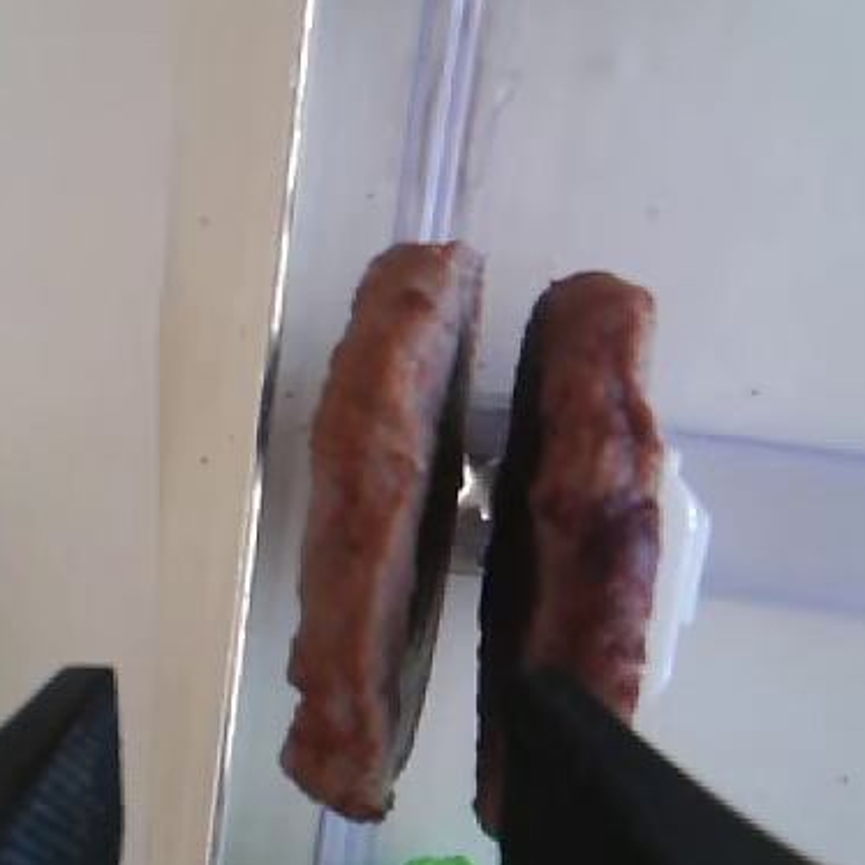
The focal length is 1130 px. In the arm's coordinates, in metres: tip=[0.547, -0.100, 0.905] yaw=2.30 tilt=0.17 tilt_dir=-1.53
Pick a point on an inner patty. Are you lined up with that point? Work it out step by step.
Inner patty: at (378, 533)
Going straight down, the gripper lands at: (336, 645)
Offset right in the image ≈ 0.005 m
Offset up in the image ≈ 0.016 m
Image right, in the arm's axes = (cos(yaw), sin(yaw)) = (cos(2.30), sin(2.30)) = (-0.666, 0.746)
Image up, in the arm's axes = (-sin(yaw), cos(yaw)) = (-0.746, -0.666)
Move = offset right × image right + offset up × image up = 0.005 × (-0.666, 0.746) + 0.016 × (-0.746, -0.666) = (-0.015, -0.007) m
Target = tip + move = (0.547, -0.100) + (-0.015, -0.007) = (0.532, -0.107) m
Distance to move = √((-0.015)² + (-0.007)²) = 0.017 m
Lined up (within 0.02 m)? 0.017 < 0.02, so yes
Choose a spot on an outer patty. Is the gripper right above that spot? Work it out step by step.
Outer patty: at (583, 523)
Going straight down, the gripper lands at: (336, 645)
Offset right in the image ≈ 0.030 m
Offset up in the image ≈ 0.019 m
Image right, in the arm's axes = (cos(yaw), sin(yaw)) = (cos(2.30), sin(2.30)) = (-0.666, 0.746)
Image up, in the arm's axes = (-sin(yaw), cos(yaw)) = (-0.746, -0.666)
Move = offset right × image right + offset up × image up = 0.030 × (-0.666, 0.746) + 0.019 × (-0.746, -0.666) = (-0.034, 0.010) m
Target = tip + move = (0.547, -0.100) + (-0.034, 0.010) = (0.513, -0.090) m
Distance to move = √((-0.034)² + 0.010²) = 0.035 m
Lined up (within 0.02 m)? 0.035 ≥ 0.02, so no
